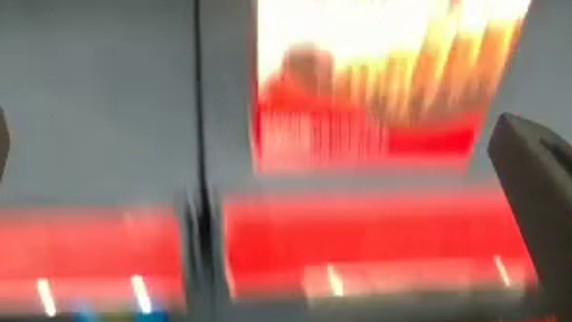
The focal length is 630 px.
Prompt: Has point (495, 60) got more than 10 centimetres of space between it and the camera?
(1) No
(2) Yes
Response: 2

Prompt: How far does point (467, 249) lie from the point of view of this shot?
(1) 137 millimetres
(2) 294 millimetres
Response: 2

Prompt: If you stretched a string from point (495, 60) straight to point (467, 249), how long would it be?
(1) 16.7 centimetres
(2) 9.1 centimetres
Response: 2

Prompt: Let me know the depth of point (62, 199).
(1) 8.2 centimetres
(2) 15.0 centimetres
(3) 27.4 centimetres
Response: 3

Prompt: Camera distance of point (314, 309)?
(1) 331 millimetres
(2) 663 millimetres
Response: 2

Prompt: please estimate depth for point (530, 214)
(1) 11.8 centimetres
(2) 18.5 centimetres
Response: 1

